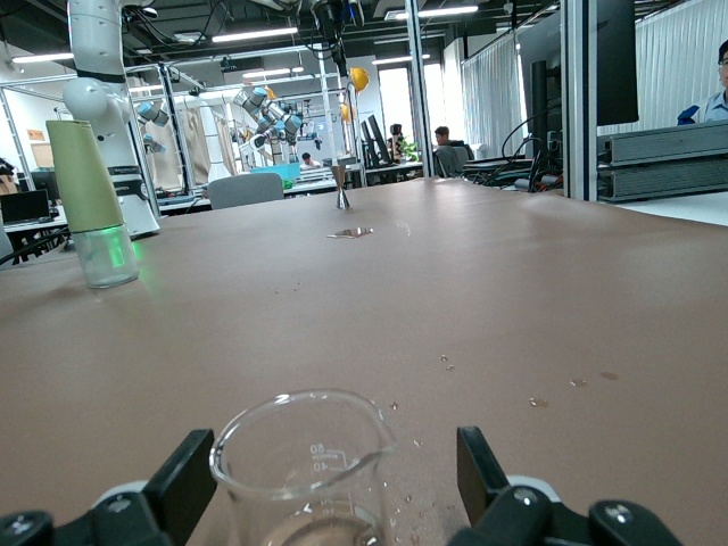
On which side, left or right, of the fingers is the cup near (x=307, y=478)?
Left

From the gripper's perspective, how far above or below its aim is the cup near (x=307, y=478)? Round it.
Down by 2 cm

